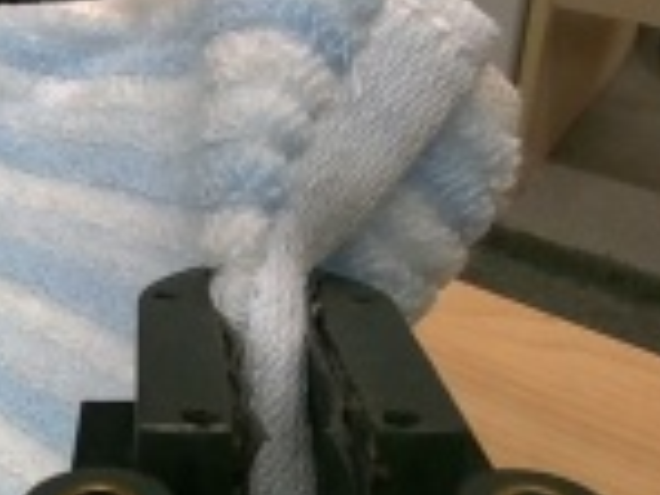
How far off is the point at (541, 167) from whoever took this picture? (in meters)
1.633
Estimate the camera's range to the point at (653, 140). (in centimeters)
170.3
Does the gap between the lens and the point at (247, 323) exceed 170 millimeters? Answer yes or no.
No.
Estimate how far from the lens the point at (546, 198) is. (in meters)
1.567
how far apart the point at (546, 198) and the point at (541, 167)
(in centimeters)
8.5
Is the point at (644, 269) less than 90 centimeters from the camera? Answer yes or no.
No.
